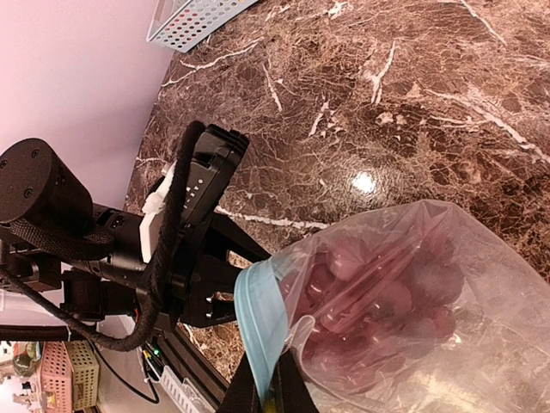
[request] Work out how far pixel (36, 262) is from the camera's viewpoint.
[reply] 7.0 inches.
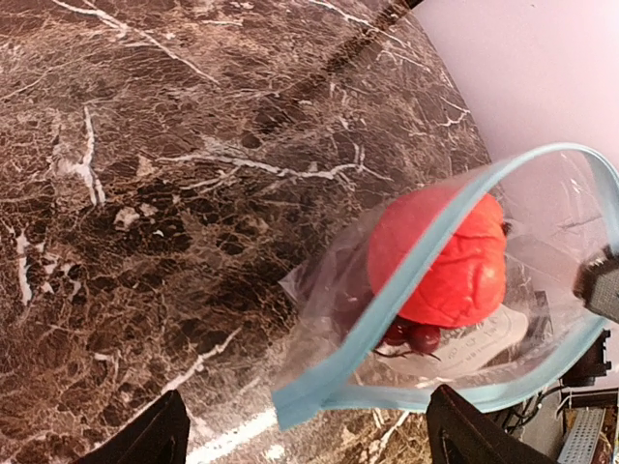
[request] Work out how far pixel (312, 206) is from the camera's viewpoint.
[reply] 10.4 inches.
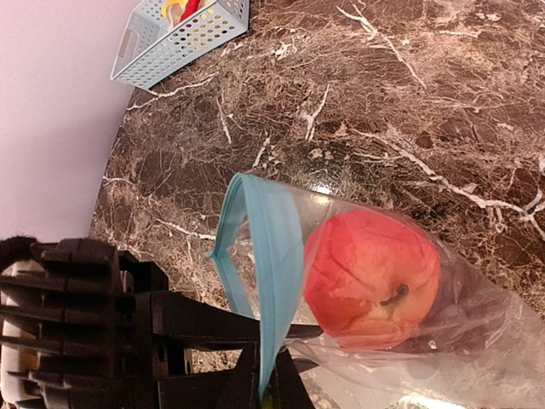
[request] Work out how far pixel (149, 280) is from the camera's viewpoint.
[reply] 6.0 inches.
